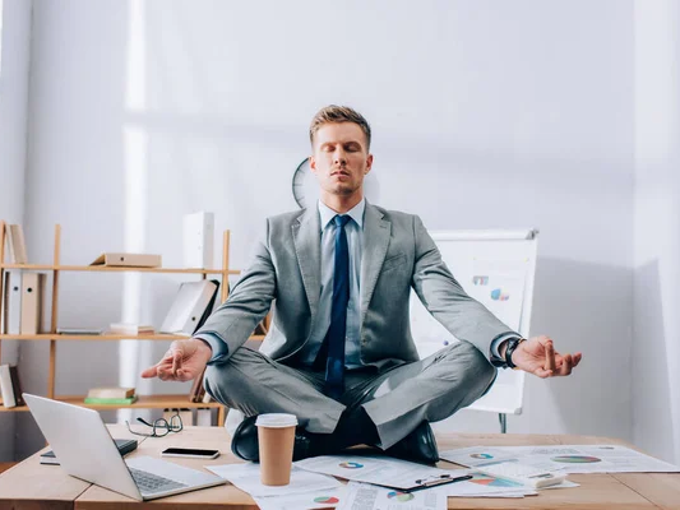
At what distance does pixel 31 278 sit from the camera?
280 centimetres

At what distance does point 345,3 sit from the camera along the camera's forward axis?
3.31 m

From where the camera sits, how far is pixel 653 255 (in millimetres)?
3008

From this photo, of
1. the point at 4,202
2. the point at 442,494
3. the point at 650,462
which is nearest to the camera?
the point at 442,494

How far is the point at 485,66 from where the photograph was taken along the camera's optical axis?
3294 millimetres

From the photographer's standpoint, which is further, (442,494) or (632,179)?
(632,179)

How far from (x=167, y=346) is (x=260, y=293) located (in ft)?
4.84

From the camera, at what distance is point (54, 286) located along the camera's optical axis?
9.40ft

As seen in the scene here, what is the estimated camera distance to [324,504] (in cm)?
120

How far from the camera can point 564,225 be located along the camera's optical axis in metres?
3.25

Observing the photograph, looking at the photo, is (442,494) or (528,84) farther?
(528,84)

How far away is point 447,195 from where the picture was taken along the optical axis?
10.7 feet

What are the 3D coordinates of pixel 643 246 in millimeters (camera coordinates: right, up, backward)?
(1392, 38, -3112)

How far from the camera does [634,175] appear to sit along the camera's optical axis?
3247 mm

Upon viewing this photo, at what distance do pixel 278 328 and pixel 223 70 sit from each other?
1767 millimetres

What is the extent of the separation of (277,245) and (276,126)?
1427 millimetres

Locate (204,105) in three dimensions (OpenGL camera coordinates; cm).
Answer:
(-65, 72, -325)

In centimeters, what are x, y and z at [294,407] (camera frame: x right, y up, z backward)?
(-11, -37, -162)

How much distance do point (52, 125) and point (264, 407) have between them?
221 cm

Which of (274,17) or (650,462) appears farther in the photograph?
(274,17)

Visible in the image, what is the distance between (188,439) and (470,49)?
2.37 metres

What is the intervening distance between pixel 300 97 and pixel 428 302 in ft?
5.58

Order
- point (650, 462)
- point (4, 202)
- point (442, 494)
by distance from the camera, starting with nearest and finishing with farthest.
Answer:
point (442, 494) < point (650, 462) < point (4, 202)
